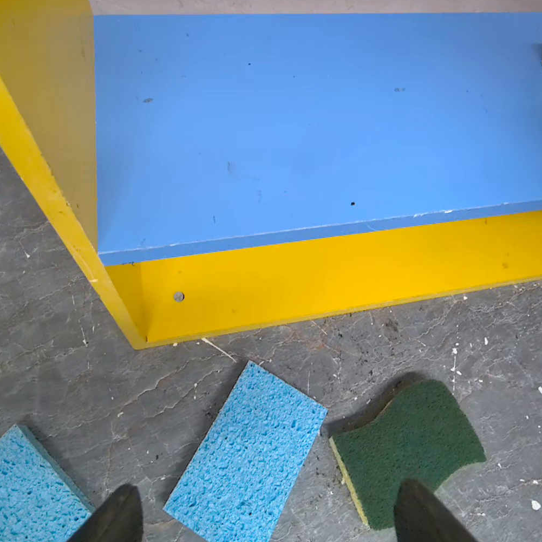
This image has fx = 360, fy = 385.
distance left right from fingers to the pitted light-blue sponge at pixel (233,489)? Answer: left by 27 millimeters
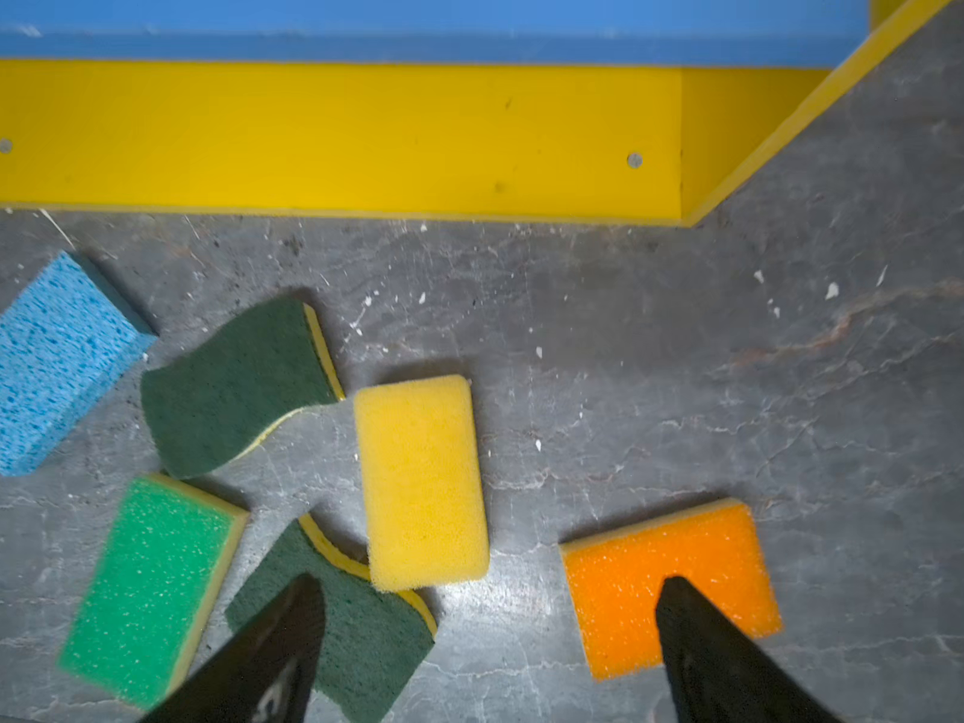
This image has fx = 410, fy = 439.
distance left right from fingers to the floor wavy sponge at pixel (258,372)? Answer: left by 148 millimeters
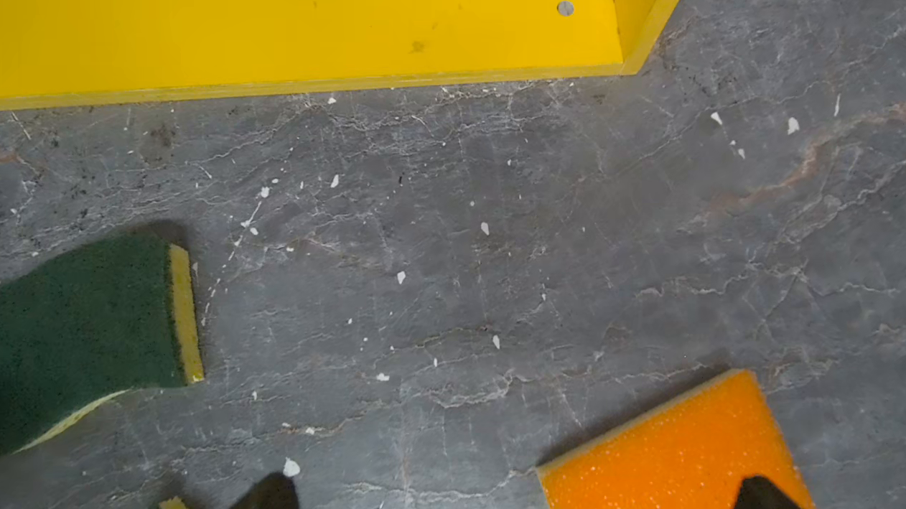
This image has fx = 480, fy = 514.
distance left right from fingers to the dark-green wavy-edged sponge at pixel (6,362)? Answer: left by 225 millimeters
